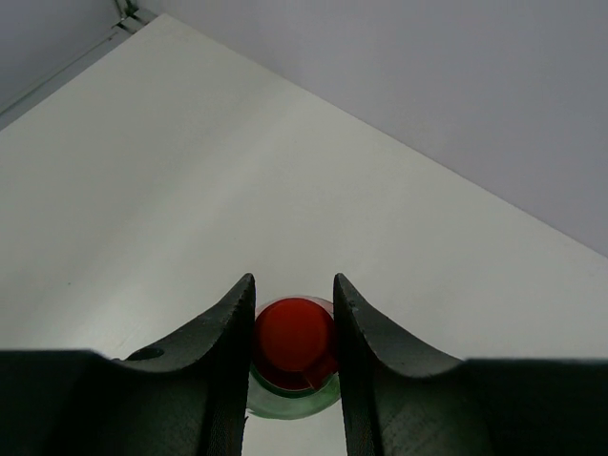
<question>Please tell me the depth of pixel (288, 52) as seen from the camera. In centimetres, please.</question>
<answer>53.2 centimetres</answer>
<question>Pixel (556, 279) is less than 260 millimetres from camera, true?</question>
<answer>no</answer>
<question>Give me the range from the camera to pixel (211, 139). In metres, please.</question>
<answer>0.522 metres</answer>
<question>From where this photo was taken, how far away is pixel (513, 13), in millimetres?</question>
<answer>330 millimetres</answer>
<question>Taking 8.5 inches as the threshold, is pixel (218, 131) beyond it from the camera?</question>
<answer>yes</answer>
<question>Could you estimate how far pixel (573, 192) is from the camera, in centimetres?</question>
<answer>42.9 centimetres</answer>
